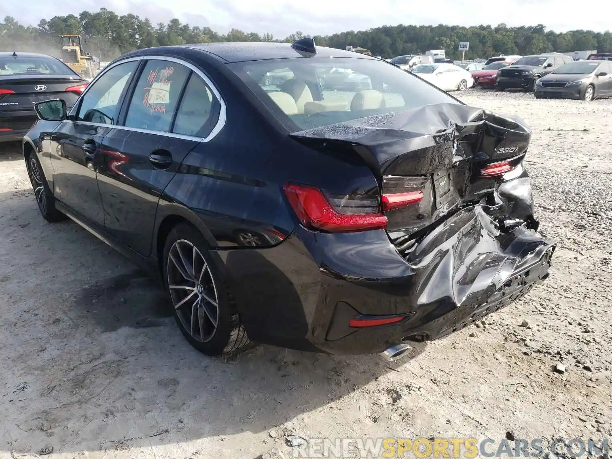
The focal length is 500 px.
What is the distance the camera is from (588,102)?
16.6m

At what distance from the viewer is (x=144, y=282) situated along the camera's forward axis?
12.8 ft

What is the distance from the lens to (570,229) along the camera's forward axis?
4760 mm

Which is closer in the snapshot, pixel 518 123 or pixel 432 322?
pixel 432 322

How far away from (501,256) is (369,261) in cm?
88

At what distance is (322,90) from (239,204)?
982mm

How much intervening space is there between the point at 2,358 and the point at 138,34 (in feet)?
277

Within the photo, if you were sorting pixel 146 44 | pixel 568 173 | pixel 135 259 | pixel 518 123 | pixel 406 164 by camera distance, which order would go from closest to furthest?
pixel 406 164, pixel 518 123, pixel 135 259, pixel 568 173, pixel 146 44

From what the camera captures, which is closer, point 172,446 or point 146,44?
point 172,446

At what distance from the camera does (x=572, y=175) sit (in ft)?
21.9

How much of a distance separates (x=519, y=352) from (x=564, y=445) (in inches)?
28.9

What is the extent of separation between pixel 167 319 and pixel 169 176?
1.07 metres

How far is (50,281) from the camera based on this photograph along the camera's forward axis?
393 cm

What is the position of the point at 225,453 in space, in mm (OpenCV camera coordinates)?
(-362, 1003, 2242)

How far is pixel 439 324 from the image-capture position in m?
2.30

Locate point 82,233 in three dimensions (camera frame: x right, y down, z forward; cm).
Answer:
(-222, 4, 499)

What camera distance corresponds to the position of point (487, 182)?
111 inches

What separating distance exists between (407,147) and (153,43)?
6434cm

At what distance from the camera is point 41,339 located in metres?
3.13

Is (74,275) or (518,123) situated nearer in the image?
(518,123)

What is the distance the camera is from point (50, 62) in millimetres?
8826

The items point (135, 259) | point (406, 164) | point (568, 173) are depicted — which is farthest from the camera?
point (568, 173)

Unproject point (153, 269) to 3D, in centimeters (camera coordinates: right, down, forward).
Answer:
(-99, 26, 326)
